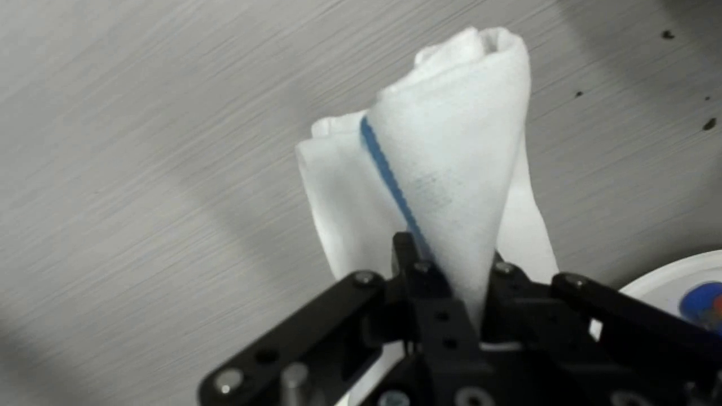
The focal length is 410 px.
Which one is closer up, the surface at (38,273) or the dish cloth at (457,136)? dish cloth at (457,136)
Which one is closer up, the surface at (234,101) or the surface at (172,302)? surface at (234,101)
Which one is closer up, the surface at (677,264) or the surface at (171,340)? surface at (677,264)
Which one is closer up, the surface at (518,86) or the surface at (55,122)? surface at (518,86)
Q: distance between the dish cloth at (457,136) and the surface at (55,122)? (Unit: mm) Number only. 266
